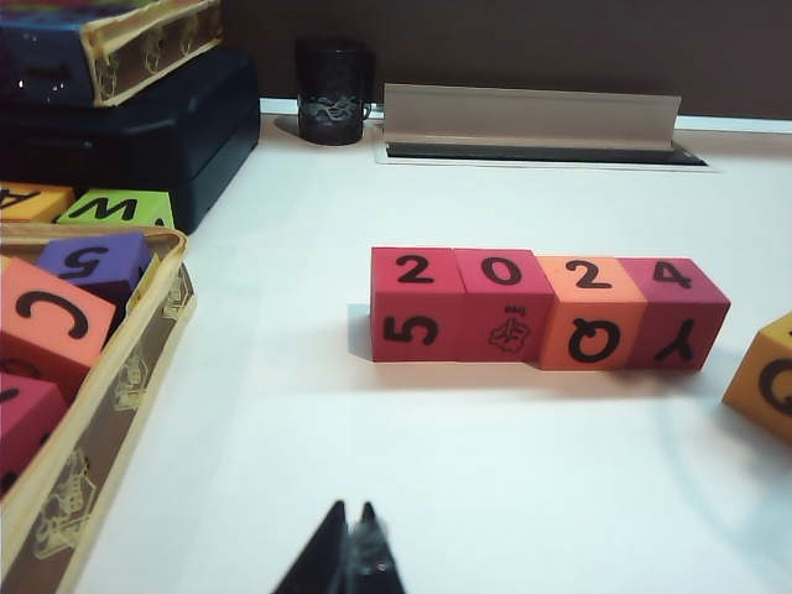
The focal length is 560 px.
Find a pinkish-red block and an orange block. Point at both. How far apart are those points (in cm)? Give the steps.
Pinkish-red block: pixel (416, 284), depth ~ 31.3 cm
Orange block: pixel (598, 306), depth ~ 31.2 cm
Difference across the image ~ 10.2 cm
Depth difference = 31.3 - 31.2 = 0.1 cm
Total distance = sqrt(difference across the image**2 + depth difference**2) = sqrt(10.2**2 + 0.1**2) = 10.2 cm
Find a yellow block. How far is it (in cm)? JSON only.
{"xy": [760, 389], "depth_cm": 30.2}
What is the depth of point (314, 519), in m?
0.244
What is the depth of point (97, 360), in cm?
25.2
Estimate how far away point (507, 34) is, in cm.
66.9
